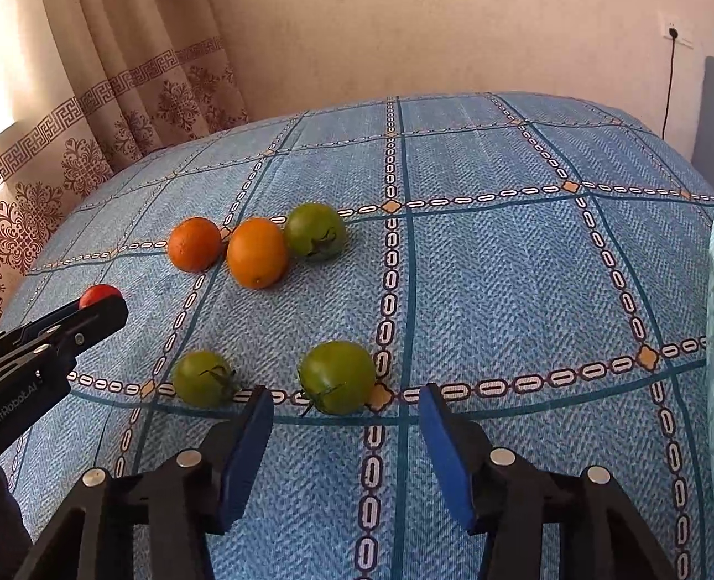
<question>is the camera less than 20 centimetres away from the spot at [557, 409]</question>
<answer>yes</answer>
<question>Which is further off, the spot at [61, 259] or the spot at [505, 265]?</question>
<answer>the spot at [61, 259]</answer>
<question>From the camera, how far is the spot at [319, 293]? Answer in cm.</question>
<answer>18.0 centimetres</answer>
